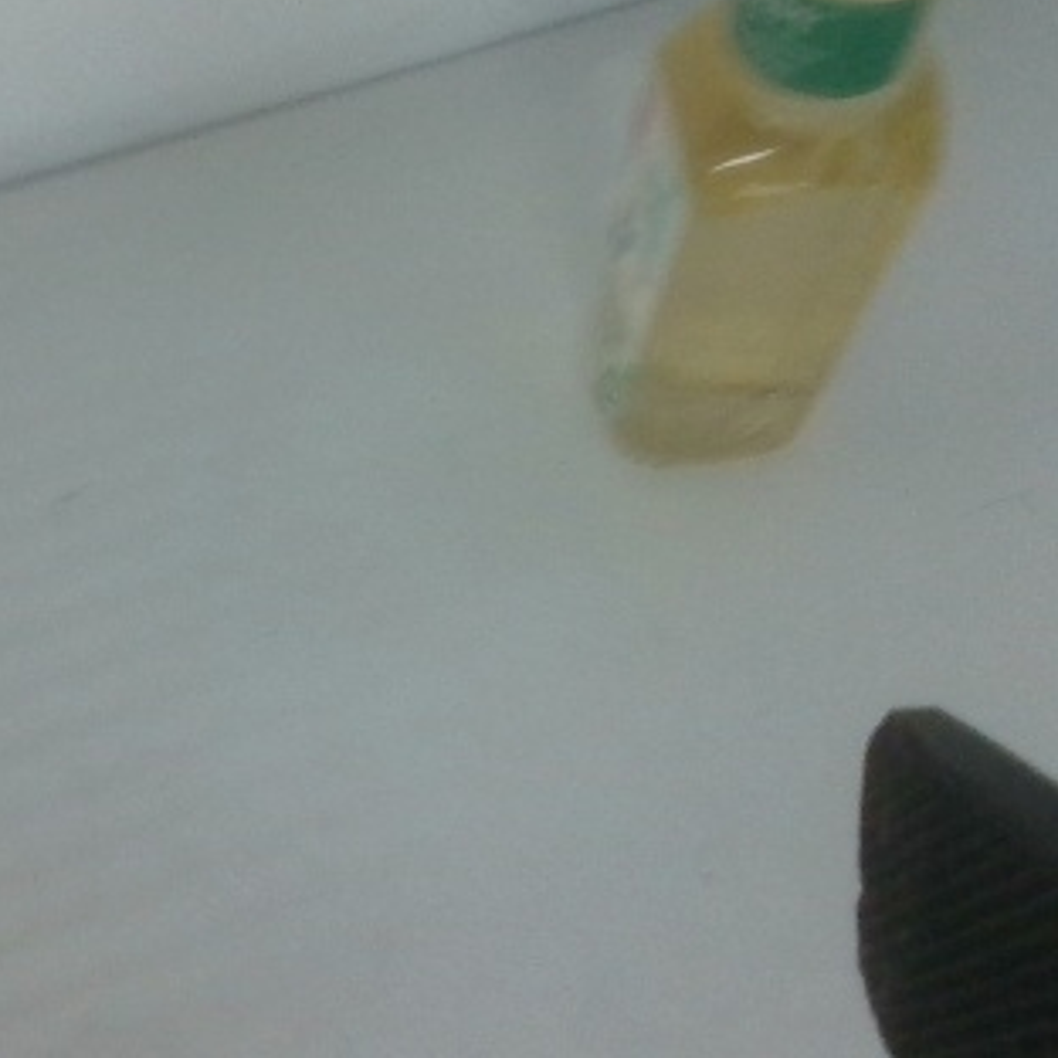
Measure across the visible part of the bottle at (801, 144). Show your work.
Actual size ≈ 6.5 cm
Endpoints: (645, 105), (934, 178)
Apparent size = sqrt((934 - 645)^2 + (178 - 105)^2) = 298 px
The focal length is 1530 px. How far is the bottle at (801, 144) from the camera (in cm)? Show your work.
Depth = focal length * actual size / apparent size = 1530 * 6.5 / 298 = 33.4 cm
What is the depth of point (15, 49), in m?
0.456
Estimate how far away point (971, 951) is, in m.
0.102
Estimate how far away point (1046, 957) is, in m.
0.092
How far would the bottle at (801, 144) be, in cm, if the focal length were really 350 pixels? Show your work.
Depth = focal length * actual size / apparent size = 350 * 6.5 / 298 = 7.6 cm
